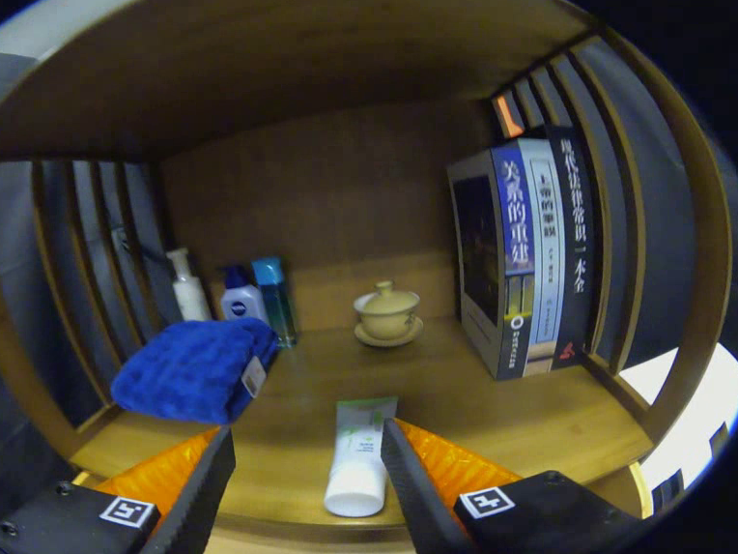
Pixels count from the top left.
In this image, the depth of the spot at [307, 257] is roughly 50.4 centimeters.
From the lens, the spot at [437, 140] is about 45.3 centimeters away.
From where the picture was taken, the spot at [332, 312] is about 52.2 centimeters away.
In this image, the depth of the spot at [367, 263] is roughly 50.9 centimeters.
